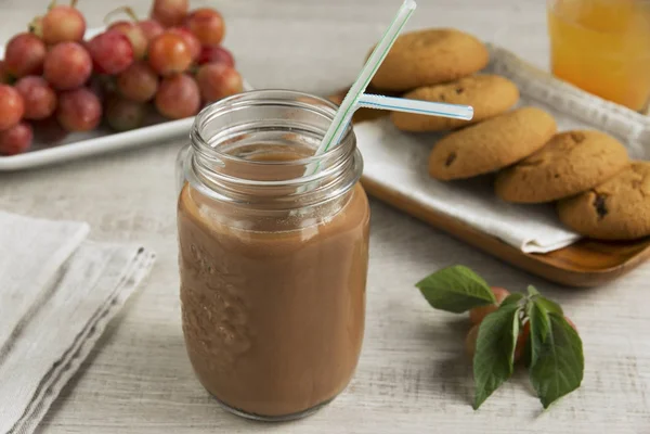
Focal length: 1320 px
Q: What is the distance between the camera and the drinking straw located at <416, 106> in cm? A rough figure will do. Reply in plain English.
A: Maybe 51 centimetres.
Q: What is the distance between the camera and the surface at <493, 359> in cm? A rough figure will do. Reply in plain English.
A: Maybe 59 centimetres.
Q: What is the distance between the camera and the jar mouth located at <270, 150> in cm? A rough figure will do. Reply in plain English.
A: Maybe 57 centimetres.
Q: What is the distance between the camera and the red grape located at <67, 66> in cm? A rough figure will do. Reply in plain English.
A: Maybe 75 centimetres.
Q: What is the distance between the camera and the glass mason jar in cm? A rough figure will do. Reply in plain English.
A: Maybe 53 centimetres.
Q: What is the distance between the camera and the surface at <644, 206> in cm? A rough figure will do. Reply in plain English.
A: Maybe 66 centimetres.
